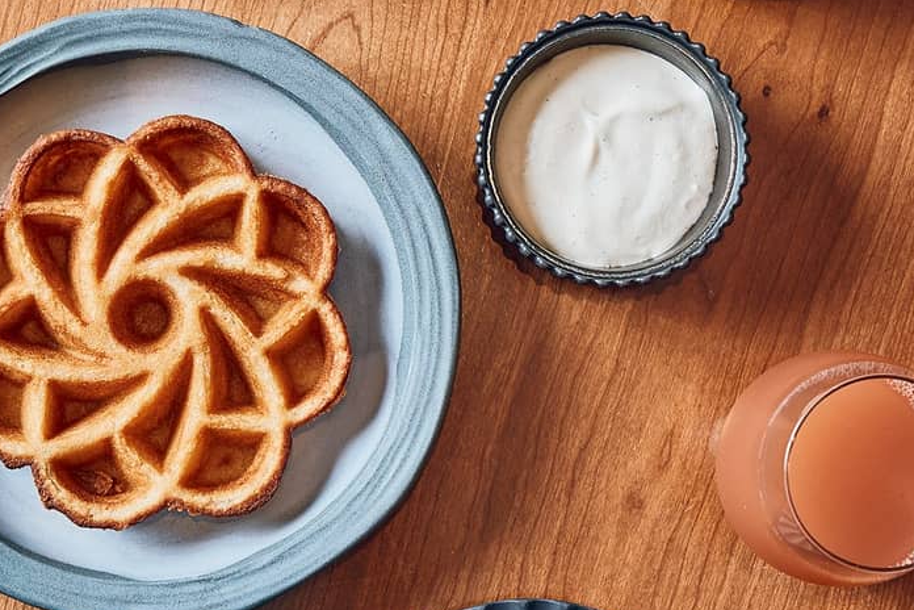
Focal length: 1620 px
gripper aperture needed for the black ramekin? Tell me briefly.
Close to 4 inches.

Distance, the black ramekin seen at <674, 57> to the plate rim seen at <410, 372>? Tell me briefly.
Close to 7 inches.

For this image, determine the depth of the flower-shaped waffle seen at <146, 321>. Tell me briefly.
Roughly 27 inches from the viewpoint.

